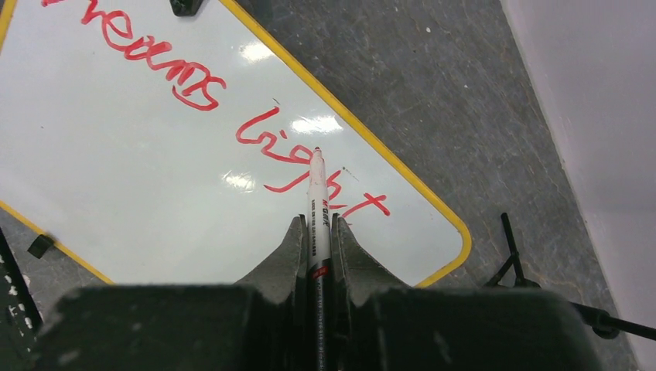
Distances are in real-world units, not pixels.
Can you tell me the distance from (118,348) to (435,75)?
50.8 centimetres

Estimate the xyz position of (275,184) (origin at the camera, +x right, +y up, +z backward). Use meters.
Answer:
(-0.037, 0.002, -0.244)

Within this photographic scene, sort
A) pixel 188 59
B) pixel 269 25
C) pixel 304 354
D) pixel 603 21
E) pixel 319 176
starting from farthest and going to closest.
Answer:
pixel 603 21 > pixel 269 25 > pixel 188 59 > pixel 319 176 > pixel 304 354

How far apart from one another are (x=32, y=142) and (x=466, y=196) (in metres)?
0.483

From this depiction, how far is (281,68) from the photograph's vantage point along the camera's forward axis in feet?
0.686

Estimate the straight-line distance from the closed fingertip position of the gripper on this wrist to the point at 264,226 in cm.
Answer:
12.1

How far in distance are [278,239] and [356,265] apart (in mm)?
182

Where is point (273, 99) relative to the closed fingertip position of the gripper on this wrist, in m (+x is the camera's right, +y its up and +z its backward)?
(-0.033, 0.074, -0.069)

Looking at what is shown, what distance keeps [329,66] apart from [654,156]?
1.476ft

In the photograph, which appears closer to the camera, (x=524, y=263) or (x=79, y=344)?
(x=79, y=344)

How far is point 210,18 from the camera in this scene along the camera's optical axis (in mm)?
204

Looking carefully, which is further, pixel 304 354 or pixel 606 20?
pixel 606 20

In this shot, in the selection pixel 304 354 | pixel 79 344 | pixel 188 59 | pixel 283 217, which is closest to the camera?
pixel 79 344

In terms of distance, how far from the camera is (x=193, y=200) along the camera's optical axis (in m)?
0.262

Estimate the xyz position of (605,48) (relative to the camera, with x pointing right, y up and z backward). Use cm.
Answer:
(37.6, 18.7, -44.8)

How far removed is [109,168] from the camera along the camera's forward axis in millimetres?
263

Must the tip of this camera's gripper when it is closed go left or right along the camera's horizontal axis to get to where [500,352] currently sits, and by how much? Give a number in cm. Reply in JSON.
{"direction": "right", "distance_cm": 1.7}

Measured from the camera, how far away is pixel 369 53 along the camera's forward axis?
44.7cm

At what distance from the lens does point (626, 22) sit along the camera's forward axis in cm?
41.9

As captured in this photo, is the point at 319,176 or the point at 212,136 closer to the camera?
the point at 319,176

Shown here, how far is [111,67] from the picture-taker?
0.748ft

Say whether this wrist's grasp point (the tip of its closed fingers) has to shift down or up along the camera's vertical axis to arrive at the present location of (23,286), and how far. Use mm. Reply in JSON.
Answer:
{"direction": "down", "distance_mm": 79}

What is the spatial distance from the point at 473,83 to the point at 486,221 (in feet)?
0.667

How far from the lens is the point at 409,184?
227 mm

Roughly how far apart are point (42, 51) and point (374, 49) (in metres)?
0.354

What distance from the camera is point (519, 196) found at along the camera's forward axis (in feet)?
1.640

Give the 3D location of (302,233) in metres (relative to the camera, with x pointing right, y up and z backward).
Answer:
(-0.008, -0.016, -0.116)
